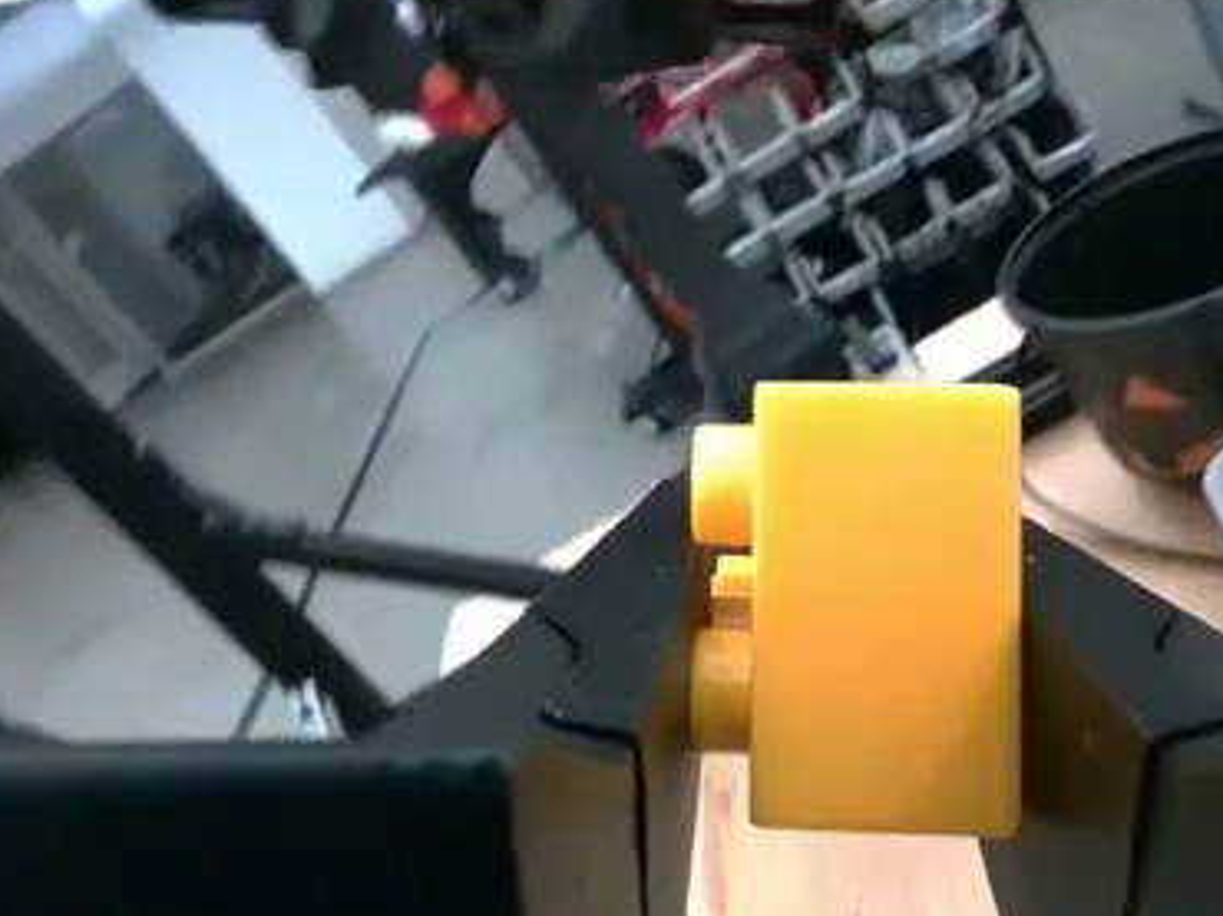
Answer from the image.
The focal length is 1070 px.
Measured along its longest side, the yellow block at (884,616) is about 30 mm.
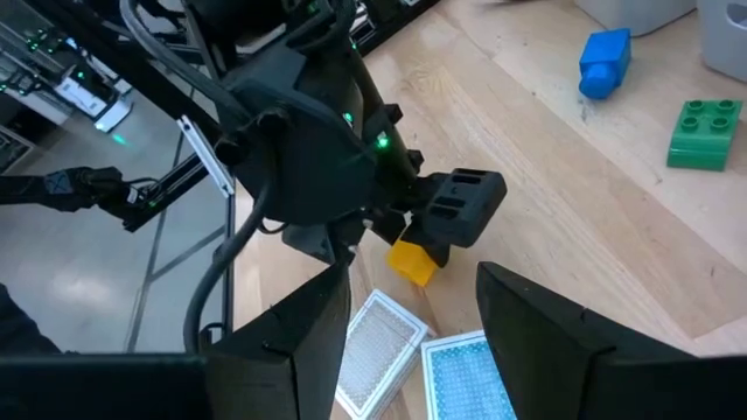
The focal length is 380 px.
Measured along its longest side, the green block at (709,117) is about 51 mm.
